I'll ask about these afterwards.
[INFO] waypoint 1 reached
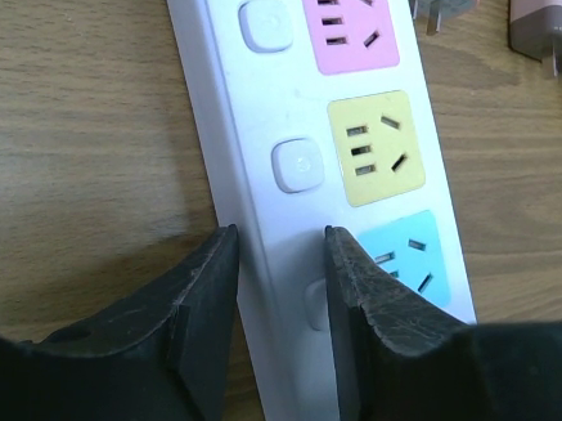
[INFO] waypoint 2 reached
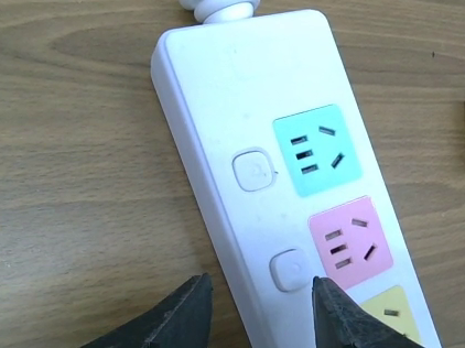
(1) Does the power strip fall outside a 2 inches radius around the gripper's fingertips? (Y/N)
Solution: Y
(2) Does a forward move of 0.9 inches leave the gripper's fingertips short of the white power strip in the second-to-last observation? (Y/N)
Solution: Y
